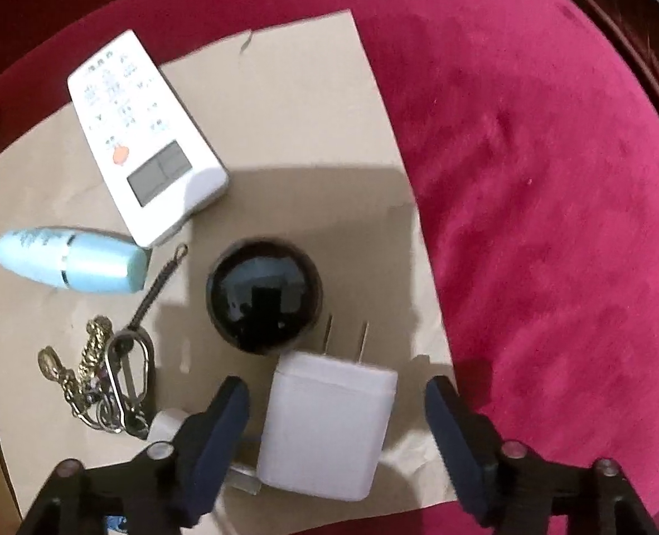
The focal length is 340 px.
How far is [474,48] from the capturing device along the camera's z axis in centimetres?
16.4

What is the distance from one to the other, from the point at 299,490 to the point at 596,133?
0.25m

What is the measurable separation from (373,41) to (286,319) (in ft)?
0.52

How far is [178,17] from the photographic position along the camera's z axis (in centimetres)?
17.0

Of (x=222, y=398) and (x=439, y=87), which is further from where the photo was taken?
(x=439, y=87)

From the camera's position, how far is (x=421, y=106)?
0.496 feet

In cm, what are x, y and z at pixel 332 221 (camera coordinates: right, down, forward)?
(0.1, -1.8, 13.6)

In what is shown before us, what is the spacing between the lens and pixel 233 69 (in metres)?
0.15

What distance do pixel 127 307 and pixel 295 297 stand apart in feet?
0.27

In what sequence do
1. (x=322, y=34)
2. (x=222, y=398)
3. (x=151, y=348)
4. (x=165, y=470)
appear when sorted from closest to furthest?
1. (x=165, y=470)
2. (x=222, y=398)
3. (x=151, y=348)
4. (x=322, y=34)

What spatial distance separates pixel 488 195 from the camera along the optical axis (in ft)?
0.47

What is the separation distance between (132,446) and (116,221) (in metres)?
0.10

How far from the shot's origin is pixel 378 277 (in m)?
0.13

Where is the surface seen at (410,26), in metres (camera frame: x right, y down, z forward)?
(0.047, -0.145, 0.164)

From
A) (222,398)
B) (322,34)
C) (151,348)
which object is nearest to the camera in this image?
(222,398)

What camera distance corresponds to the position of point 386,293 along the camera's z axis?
0.13 metres

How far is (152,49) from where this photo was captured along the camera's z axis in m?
0.16

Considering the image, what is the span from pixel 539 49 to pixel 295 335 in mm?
245

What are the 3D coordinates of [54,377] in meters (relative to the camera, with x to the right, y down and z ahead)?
(-0.133, 0.049, 0.119)

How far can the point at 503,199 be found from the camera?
14.5 cm

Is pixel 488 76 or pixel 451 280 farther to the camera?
pixel 488 76

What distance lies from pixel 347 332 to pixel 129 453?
110mm
